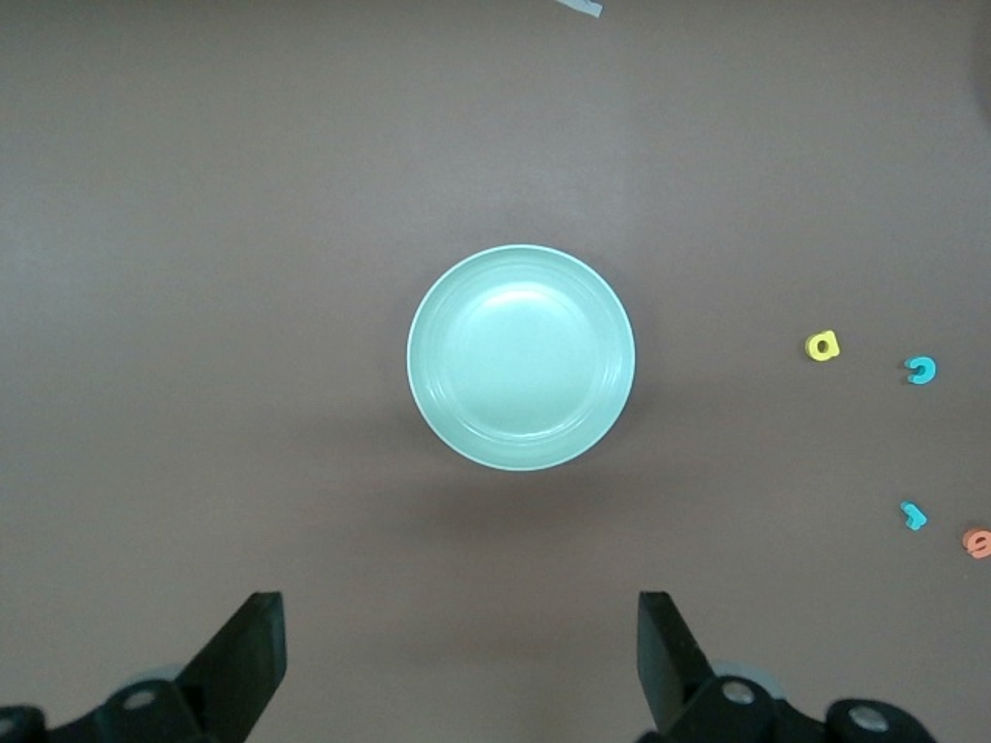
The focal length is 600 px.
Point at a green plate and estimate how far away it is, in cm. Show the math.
Position in the image: (522, 356)
Edges: (406, 358), (635, 358)
Size in pixels = 635 - 406 = 229 px
Physical size: about 19.8 cm
Depth = focal length * physical size / size in pixels = 600 * 19.8 / 229 = 51.9 cm
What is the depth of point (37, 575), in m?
0.584
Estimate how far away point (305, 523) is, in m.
0.570
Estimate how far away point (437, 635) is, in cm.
58.2
